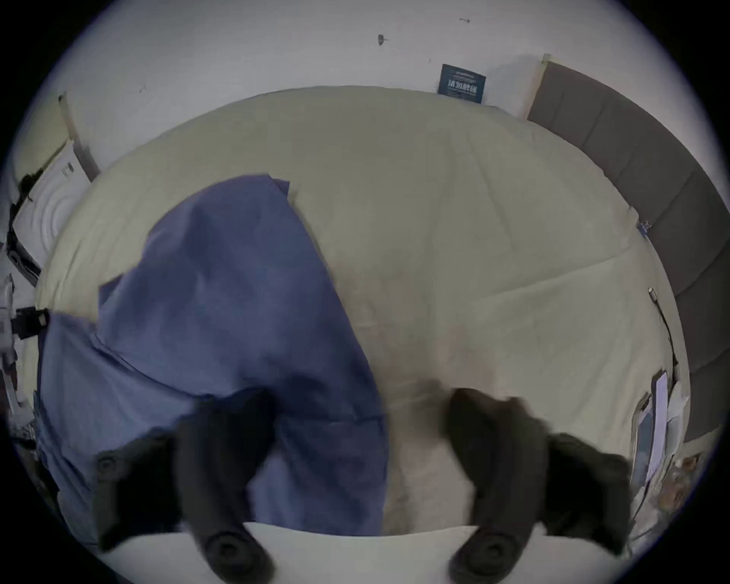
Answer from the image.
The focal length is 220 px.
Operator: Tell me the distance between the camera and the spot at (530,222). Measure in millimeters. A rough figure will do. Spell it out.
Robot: One hundred sixty-five millimetres
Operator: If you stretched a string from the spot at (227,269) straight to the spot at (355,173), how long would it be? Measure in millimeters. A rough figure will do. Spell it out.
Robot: One hundred fifty-one millimetres
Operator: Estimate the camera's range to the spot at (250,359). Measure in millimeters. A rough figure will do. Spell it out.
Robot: One hundred fifty-three millimetres
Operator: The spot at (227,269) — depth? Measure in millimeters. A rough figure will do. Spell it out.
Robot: One hundred seventy-eight millimetres
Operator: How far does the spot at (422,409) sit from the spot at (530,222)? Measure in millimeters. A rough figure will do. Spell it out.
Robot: One hundred ninety-seven millimetres
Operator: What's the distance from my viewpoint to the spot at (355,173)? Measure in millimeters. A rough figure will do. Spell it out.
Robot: One hundred eighty-two millimetres
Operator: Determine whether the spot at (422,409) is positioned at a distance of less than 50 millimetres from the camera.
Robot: Nope
